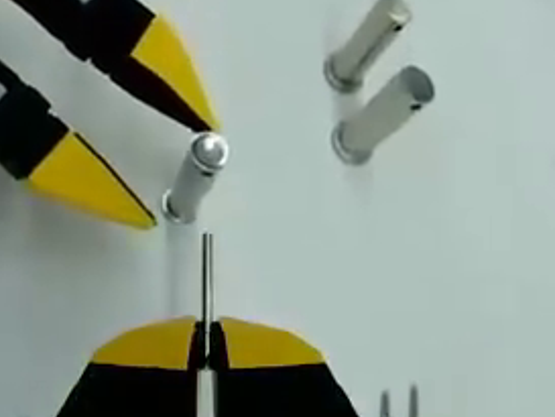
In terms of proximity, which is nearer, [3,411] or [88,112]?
[3,411]

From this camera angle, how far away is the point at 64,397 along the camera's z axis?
0.152m

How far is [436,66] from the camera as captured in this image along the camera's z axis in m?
0.285

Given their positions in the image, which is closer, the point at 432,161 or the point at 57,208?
the point at 57,208

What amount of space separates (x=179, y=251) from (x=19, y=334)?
80 millimetres

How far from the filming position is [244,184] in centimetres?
20.7

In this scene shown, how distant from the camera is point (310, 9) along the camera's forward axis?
0.848 feet

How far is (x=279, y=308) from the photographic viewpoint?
19.7cm

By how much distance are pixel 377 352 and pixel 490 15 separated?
0.317 m

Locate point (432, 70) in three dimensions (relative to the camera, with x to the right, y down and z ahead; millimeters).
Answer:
(113, -91, 282)

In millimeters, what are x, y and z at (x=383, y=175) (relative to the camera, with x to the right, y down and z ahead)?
(60, -17, 238)

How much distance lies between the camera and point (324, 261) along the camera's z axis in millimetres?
211

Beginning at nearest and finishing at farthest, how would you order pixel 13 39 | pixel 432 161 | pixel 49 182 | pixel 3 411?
pixel 49 182, pixel 3 411, pixel 13 39, pixel 432 161

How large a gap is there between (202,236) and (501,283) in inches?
7.61

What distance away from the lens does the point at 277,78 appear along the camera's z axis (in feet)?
0.762

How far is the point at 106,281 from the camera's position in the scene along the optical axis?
0.172m

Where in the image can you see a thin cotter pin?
(206,281)

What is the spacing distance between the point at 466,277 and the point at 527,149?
0.429 feet
